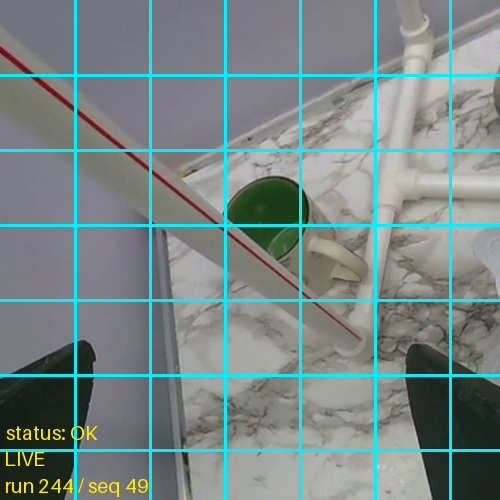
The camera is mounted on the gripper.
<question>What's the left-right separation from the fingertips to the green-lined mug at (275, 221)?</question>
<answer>Around 10 millimetres to the right.</answer>
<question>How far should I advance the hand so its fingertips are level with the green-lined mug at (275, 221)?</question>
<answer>That'd be 348 millimetres.</answer>
